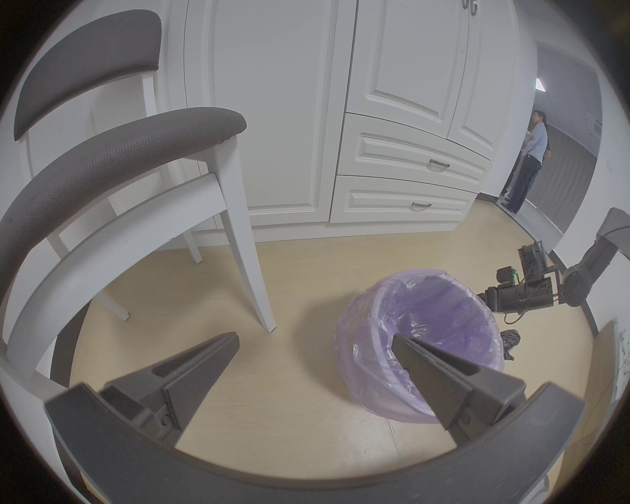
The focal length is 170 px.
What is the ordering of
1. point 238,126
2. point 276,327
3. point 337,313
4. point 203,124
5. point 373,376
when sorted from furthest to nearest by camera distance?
point 337,313, point 276,327, point 373,376, point 238,126, point 203,124

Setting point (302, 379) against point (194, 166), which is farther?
point (194, 166)

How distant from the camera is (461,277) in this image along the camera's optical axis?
0.574 m

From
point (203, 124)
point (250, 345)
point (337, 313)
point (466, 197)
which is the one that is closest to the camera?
point (203, 124)

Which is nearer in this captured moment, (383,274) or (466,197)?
(383,274)

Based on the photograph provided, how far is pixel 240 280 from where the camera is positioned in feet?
1.675

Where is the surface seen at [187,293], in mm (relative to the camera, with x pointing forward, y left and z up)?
(451, 400, -127)

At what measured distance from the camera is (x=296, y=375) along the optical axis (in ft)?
1.090

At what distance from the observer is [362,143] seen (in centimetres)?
42.9

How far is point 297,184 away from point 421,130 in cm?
44.1

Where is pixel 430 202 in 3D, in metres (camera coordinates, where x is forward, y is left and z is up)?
(0.631, -0.503, 0.216)

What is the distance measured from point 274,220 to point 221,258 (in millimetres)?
236

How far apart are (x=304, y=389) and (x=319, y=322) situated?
0.172 m

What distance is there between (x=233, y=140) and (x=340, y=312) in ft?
1.477

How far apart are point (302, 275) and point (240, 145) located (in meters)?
0.421

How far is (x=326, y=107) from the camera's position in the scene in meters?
0.348

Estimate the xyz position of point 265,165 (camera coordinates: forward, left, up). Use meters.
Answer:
(0.433, 0.137, 0.244)

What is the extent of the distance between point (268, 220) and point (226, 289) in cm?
26.3

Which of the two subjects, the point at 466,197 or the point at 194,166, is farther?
the point at 466,197

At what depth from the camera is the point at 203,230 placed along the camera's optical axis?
0.547 meters

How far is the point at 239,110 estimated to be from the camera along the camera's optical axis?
0.316m

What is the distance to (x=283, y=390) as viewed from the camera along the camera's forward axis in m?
0.306

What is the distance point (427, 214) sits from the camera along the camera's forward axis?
0.679 m
